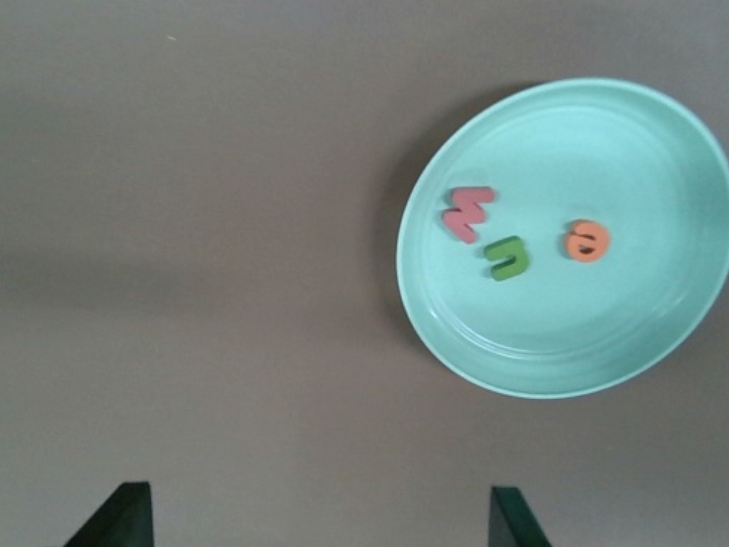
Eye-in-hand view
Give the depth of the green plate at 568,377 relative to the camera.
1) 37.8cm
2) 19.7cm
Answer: 1)
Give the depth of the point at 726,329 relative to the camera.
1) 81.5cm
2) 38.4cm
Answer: 2)
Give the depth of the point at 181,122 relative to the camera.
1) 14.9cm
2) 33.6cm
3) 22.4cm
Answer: 2)
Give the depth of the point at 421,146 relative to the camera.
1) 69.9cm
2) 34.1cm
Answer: 2)
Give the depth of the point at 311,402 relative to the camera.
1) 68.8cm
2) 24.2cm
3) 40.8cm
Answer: 3)
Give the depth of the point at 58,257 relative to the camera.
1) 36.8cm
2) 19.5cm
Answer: 1)
